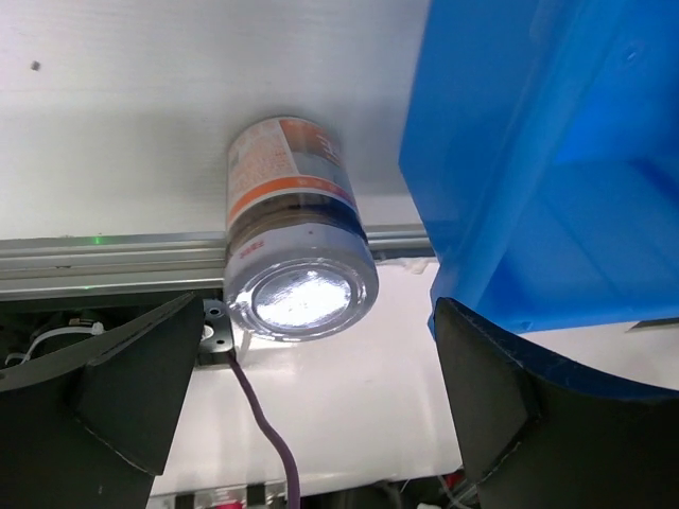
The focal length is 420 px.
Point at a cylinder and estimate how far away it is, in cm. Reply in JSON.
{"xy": [300, 276], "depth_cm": 15.1}
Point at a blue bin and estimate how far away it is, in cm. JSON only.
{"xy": [541, 147], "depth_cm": 10.3}
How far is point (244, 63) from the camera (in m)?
0.185
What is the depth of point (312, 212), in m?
0.156
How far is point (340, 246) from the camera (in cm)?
14.9
